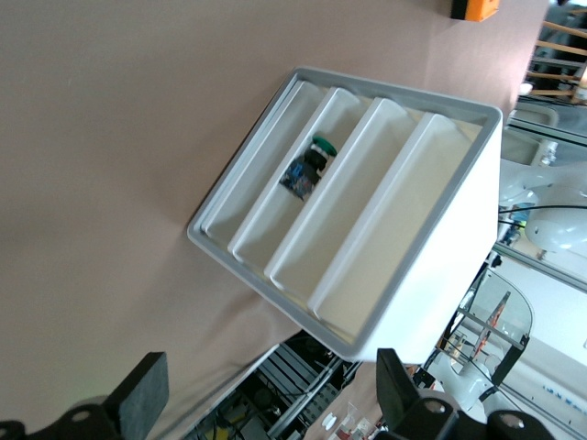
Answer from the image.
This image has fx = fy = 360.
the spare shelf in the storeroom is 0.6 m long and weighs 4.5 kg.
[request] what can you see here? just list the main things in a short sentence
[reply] there's a divided white tray with a grey rim, a small dark bottle with a green cap, a tabletop, an orange and black object, and black gripper parts.
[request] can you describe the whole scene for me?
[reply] a white tray with a grey rim and four long compartments sits on a brownish-pink tabletop, with a small green-capped bottle lying in one of them. black gripper parts show along the bottom edge, and part of an orange and black object is at the top. the background on the right is cluttered with white equipment, cables and what looks like a sink.
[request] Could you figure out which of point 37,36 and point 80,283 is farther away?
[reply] point 80,283
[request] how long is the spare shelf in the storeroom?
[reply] the spare shelf is 0.6 m long.
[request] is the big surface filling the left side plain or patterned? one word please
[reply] plain
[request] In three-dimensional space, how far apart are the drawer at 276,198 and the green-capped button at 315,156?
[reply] 7.2 cm
